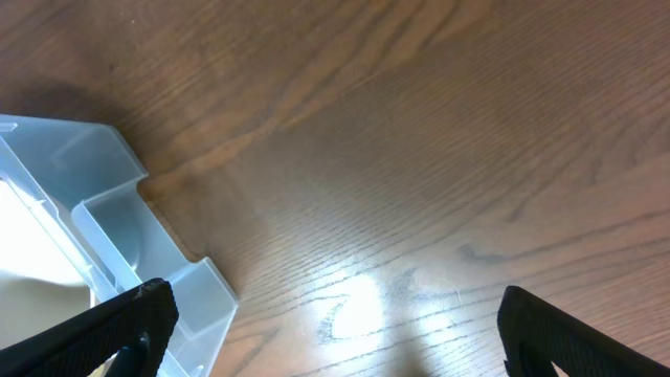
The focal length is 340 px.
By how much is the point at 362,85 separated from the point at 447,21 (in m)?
0.088

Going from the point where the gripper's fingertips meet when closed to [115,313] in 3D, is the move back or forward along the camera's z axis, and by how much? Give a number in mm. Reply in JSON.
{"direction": "back", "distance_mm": 17}

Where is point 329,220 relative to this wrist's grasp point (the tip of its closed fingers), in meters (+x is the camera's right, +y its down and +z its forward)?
(-0.002, -0.002, 0.239)

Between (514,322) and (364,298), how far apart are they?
0.897 ft

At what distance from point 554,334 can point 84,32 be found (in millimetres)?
415

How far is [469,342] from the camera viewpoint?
34.5 cm

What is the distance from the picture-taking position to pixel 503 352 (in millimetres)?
343

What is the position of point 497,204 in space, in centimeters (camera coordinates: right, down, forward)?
(15.4, 1.6, 31.5)

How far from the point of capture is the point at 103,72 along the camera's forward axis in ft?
1.065

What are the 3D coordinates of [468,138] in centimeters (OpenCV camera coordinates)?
(12.3, -4.4, 30.6)

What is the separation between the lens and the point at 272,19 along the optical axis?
30.1 cm

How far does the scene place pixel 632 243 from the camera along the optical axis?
310 mm

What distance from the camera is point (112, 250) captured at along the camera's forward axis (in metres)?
0.253

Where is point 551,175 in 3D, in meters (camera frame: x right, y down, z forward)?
(0.199, -0.011, 0.306)

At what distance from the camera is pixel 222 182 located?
13.24 inches

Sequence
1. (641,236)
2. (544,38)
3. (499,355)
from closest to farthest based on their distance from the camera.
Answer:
(544,38) → (641,236) → (499,355)

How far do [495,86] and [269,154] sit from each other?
8.38 inches

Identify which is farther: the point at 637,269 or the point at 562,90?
the point at 637,269

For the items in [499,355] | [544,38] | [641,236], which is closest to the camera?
[544,38]

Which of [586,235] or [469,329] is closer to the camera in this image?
[586,235]

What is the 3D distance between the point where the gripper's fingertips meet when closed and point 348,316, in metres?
0.277

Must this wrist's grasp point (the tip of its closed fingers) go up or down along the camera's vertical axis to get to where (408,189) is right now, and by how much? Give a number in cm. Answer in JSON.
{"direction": "up", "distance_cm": 3.3}

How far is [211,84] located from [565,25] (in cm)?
31.2

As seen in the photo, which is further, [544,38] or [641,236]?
[641,236]

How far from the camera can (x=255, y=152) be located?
327 mm

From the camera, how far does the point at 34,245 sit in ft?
1.095

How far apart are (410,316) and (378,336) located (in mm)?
41
